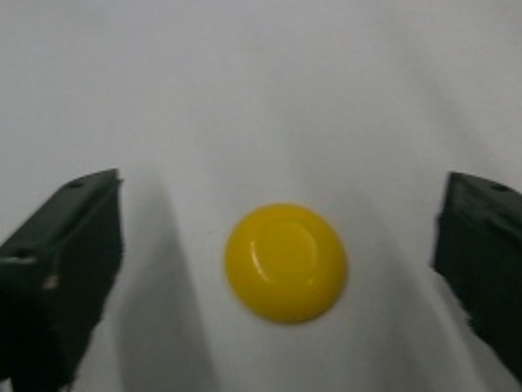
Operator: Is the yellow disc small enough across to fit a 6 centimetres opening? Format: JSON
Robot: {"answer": true}
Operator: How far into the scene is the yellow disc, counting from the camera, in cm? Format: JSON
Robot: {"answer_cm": 10.9}
